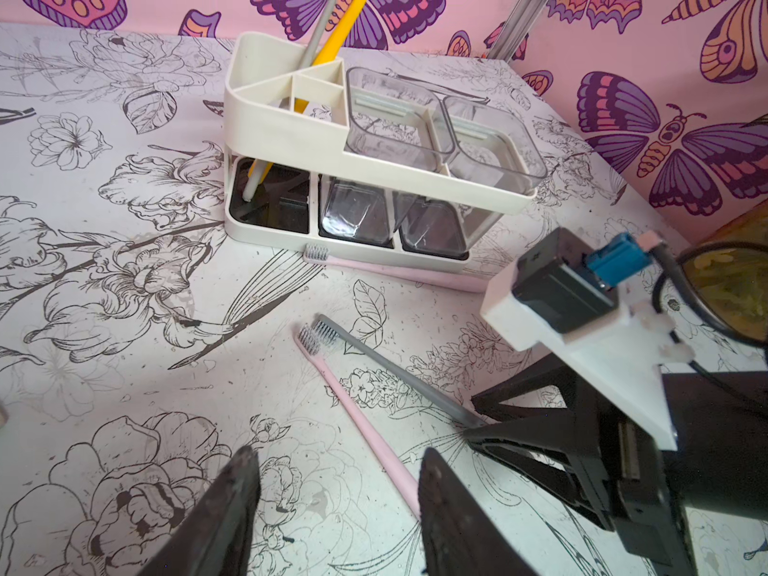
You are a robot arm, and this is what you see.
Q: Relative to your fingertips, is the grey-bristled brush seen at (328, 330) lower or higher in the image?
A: higher
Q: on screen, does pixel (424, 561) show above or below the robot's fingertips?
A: below
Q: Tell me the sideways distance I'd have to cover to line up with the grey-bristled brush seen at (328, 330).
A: 0.9 cm left
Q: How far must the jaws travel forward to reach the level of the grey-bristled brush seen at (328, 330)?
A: 14.2 cm
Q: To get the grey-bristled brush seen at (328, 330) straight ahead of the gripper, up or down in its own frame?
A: down
